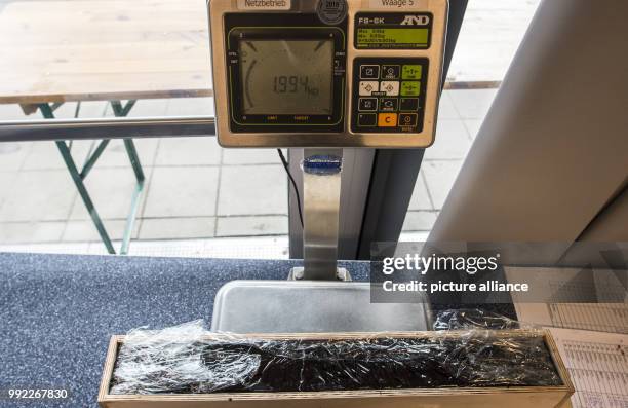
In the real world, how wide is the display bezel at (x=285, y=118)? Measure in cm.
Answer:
10.4 centimetres.
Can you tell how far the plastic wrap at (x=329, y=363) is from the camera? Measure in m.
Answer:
0.542 metres.
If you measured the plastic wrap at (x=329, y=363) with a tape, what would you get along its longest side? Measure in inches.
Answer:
15.9 inches.
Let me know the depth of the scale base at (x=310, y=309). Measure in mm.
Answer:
731 millimetres.
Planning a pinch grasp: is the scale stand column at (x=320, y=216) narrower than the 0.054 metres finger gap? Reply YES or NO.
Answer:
YES.
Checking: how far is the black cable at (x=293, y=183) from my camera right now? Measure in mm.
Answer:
717 millimetres.
